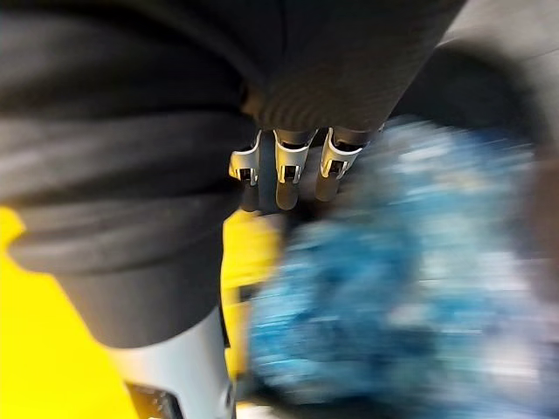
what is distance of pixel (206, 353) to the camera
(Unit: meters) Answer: 0.064 m
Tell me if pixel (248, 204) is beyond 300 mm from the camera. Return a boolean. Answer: False
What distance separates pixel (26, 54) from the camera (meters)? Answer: 0.033 m
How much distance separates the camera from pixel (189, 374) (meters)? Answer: 0.062 m
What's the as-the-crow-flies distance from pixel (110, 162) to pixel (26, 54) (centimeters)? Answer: 1.6 cm
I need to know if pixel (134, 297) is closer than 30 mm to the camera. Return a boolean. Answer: False
